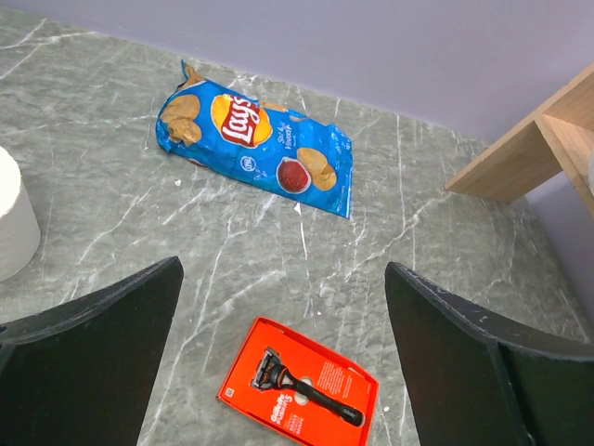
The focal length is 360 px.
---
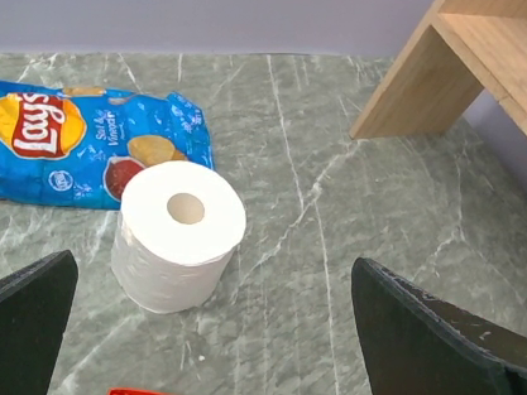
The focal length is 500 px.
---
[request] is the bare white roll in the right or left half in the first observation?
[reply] left
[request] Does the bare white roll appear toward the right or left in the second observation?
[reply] left
